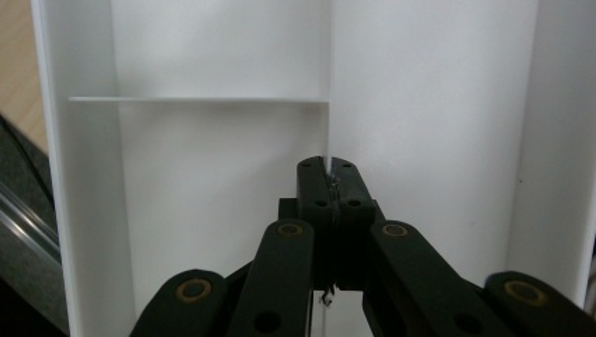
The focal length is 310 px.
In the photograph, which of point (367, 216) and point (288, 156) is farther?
point (288, 156)

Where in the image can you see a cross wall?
(197, 100)

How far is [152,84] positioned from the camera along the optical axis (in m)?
0.18

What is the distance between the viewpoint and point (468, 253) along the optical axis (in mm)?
194

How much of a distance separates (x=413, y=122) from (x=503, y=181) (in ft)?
0.23

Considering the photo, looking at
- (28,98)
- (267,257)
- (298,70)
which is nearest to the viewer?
(267,257)

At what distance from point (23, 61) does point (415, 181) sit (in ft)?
1.03

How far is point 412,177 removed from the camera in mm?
185

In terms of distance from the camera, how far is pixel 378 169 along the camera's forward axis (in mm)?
184

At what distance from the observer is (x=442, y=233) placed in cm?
19.1

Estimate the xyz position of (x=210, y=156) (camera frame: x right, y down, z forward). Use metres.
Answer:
(-0.052, -0.007, 0.184)

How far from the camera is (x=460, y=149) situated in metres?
0.18

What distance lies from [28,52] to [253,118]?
207 mm

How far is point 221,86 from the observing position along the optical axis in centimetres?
17.7

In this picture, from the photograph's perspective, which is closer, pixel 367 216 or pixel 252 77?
pixel 367 216

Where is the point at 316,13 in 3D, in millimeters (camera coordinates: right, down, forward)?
(12, -88, 172)

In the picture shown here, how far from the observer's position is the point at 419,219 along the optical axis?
189mm

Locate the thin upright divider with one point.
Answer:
(328,104)

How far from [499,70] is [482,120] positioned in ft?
0.10
